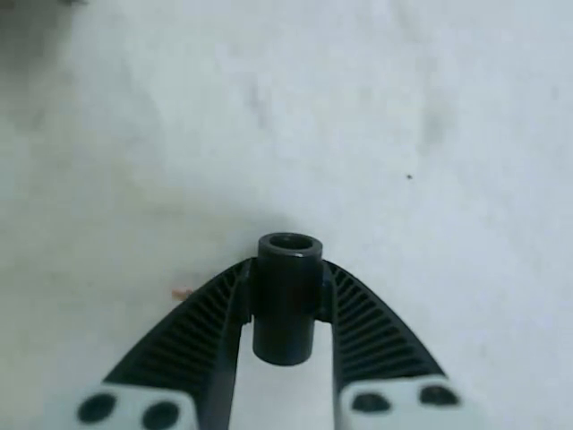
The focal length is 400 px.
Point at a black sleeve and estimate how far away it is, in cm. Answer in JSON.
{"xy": [286, 300], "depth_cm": 12.1}
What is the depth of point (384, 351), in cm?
9.1
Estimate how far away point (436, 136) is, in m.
0.145
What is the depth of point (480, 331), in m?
0.160
